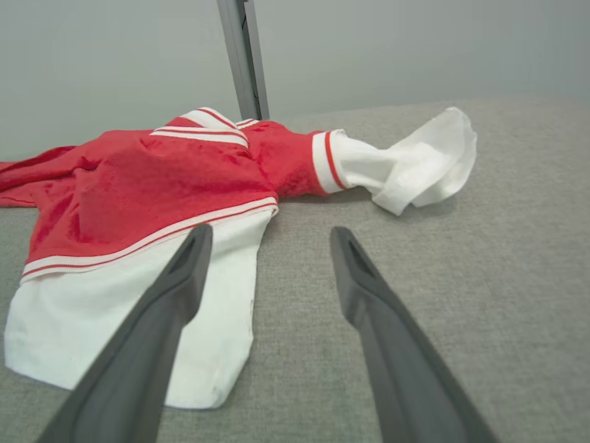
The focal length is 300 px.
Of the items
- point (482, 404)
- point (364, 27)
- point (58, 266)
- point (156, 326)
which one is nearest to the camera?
point (156, 326)

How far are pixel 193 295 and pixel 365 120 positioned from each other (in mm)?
307

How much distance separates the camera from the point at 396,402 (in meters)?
0.062

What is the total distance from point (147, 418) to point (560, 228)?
0.766 ft

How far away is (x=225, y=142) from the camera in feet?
0.718

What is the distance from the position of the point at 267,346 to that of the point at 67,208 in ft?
0.645

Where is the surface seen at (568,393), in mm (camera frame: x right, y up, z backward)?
(111, -70, -123)

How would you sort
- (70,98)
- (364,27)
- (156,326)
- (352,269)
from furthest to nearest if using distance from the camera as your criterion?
(70,98)
(364,27)
(352,269)
(156,326)

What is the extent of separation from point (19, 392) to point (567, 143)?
420mm

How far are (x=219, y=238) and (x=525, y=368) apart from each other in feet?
0.530

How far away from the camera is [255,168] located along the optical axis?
0.702ft

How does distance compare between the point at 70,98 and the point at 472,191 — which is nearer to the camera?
the point at 472,191

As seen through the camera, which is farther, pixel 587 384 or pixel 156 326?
pixel 587 384

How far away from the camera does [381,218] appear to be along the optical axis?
0.203 meters

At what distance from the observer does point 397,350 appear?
69 mm

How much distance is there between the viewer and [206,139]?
0.704ft

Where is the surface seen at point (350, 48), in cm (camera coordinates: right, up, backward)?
(10.4, 32.9, -57.3)

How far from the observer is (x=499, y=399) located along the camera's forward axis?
0.406 feet

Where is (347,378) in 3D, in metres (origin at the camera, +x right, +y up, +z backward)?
(0.023, -0.069, -0.133)

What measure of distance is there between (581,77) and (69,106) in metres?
1.065

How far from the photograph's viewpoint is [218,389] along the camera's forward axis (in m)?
0.128

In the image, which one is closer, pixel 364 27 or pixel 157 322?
pixel 157 322

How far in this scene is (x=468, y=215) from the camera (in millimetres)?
200
